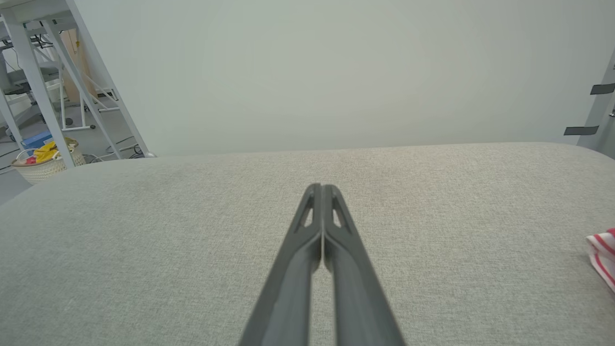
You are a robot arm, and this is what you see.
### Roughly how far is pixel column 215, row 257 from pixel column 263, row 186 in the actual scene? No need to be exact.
5 inches.

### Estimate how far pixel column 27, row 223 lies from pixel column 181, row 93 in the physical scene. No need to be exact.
17 inches.

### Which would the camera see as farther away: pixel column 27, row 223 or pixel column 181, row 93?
Pixel column 181, row 93.

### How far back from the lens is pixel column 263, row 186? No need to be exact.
15 inches.

